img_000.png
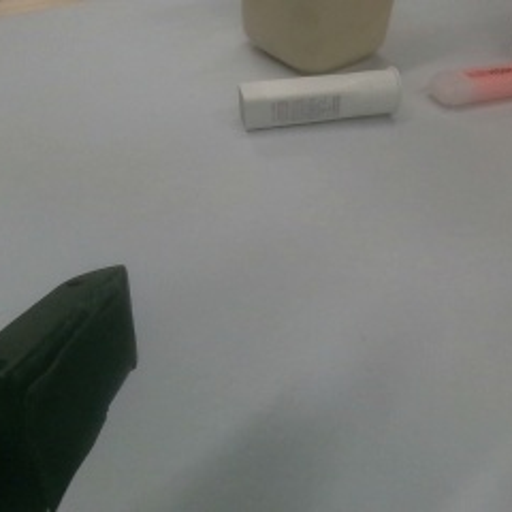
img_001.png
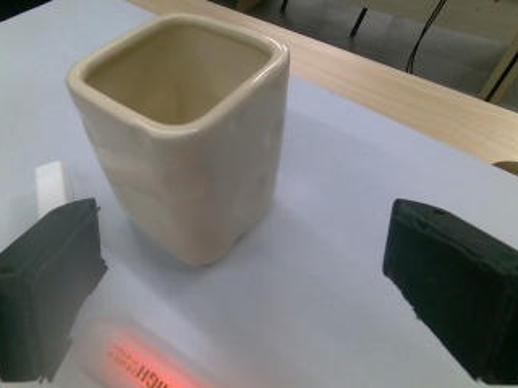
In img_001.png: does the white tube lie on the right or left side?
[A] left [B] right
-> A
